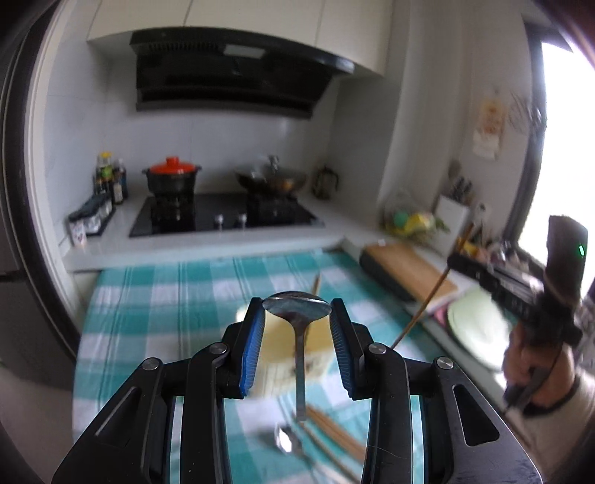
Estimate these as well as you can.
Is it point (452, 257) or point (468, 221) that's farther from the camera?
point (468, 221)
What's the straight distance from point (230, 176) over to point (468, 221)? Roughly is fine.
around 1.21m
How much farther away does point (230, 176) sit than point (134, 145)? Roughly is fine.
around 0.31m
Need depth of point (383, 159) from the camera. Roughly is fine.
around 0.91m
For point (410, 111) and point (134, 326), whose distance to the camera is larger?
point (410, 111)
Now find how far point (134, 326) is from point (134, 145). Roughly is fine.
around 0.89m
